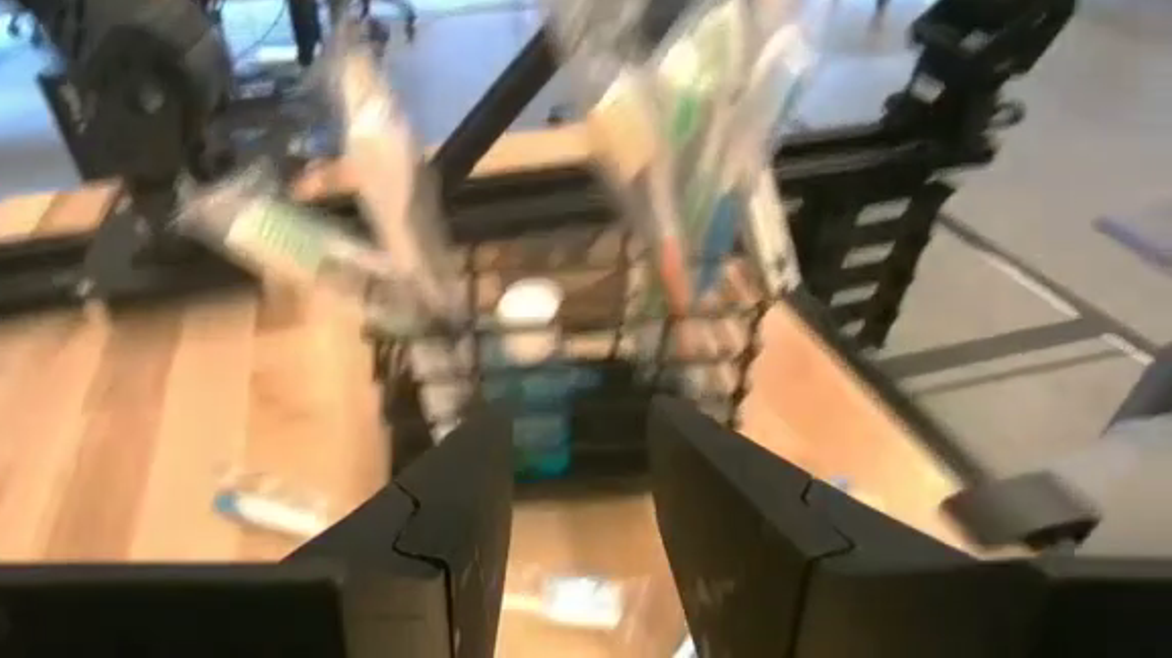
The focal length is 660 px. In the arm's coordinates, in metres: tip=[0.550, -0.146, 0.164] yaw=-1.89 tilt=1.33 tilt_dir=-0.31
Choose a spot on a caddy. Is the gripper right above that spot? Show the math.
Caddy: pixel (571, 366)
Going straight down, the gripper lands: below the picture
Gap right in the picture: about 0.003 m
Gap up in the picture: about 0.120 m
Picture right, in the arm's axes = (cos(yaw), sin(yaw)) = (cos(-1.89), sin(-1.89)) = (-0.314, -0.949)
Picture up, in the arm's axes = (-sin(yaw), cos(yaw)) = (0.949, -0.314)
Move = gap right * picture right + gap up * picture up = 0.003 * (-0.314, -0.949) + 0.120 * (0.949, -0.314) = (0.113, -0.041) m
Target = tip + move = (0.550, -0.146) + (0.113, -0.041) = (0.663, -0.187) m
Length of the move = sqrt(0.113^2 + (-0.041)^2) = 0.120 m
Lined up (within 0.02 m)? 0.120 >= 0.02, so no
